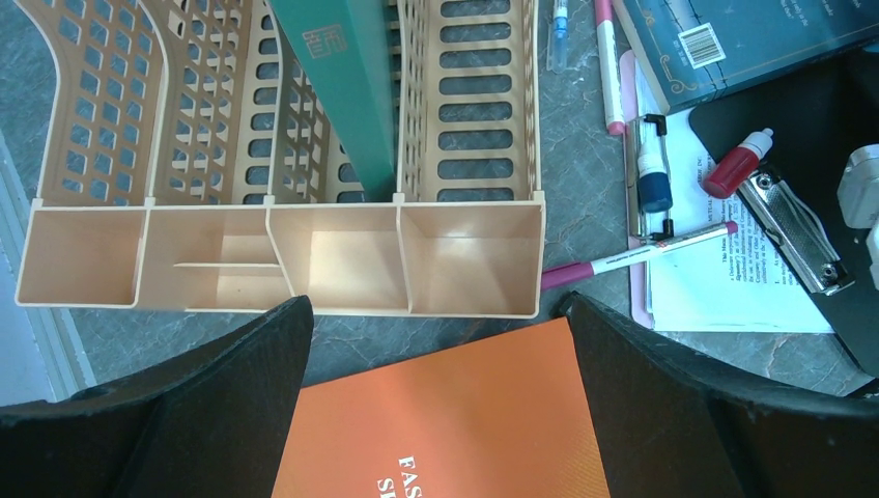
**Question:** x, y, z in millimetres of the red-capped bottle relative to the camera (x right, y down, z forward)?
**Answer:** (203, -60, 306)

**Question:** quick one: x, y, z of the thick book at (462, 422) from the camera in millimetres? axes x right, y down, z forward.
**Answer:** (10, 106, 276)

